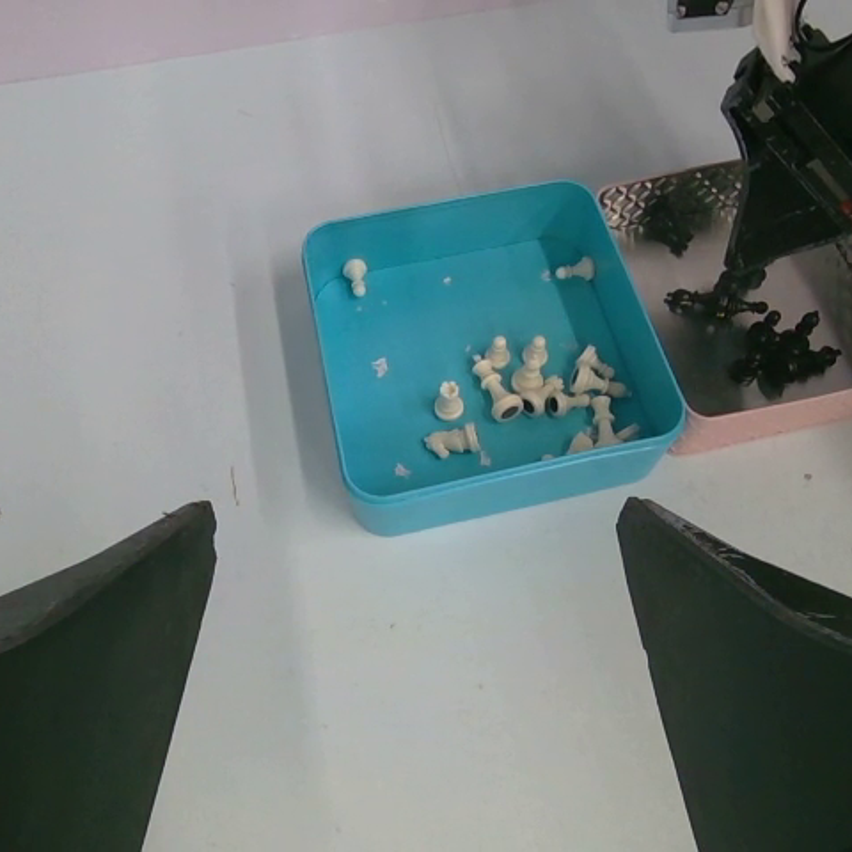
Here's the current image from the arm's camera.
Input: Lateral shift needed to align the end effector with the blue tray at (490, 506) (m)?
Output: Something like 0.038 metres to the right.
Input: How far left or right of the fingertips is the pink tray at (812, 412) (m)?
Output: 0.221 metres to the right.
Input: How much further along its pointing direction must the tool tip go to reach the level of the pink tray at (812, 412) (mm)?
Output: I'd say 175 millimetres.
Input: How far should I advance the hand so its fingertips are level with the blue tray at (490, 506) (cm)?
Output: 13.0 centimetres ahead.
